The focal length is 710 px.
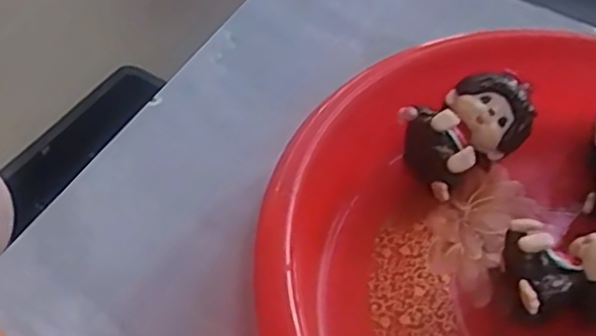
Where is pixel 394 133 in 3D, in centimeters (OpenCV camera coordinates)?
(2.7, -1.0, 20.5)

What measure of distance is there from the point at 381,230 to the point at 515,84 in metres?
0.07

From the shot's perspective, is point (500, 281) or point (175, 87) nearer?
point (500, 281)

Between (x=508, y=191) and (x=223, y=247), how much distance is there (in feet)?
0.28

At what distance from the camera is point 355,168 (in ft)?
0.67

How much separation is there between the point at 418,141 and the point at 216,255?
65mm

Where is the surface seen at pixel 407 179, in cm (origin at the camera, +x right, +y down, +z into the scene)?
(3.2, 0.3, 20.8)

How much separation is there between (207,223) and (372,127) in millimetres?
54

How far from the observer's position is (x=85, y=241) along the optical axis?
18.2 cm

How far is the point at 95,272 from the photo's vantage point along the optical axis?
0.17 meters

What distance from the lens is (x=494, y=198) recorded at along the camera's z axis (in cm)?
20.7

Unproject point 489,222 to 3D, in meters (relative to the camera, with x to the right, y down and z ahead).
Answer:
(0.053, 0.015, 0.201)

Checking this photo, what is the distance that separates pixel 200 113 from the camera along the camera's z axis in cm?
21.9

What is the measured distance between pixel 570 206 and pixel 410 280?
0.06 meters

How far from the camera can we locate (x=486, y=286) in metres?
0.19

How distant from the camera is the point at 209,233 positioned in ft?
0.61

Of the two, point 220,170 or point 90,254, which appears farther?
point 220,170

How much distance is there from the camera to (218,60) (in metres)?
0.23

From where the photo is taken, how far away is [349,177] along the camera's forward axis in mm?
204

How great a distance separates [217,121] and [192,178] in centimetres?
2.4

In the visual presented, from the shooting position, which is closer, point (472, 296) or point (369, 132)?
point (472, 296)
